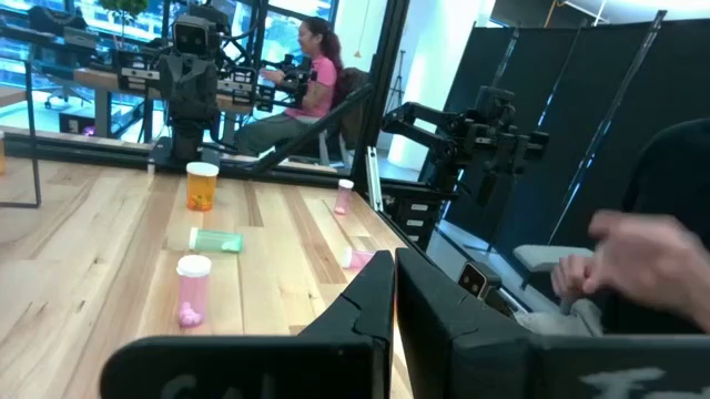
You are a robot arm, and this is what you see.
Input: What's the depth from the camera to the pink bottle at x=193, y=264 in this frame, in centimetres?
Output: 31.6 cm
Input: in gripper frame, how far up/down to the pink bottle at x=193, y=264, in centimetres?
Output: 10.3 cm down
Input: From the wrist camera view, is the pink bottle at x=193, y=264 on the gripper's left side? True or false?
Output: True
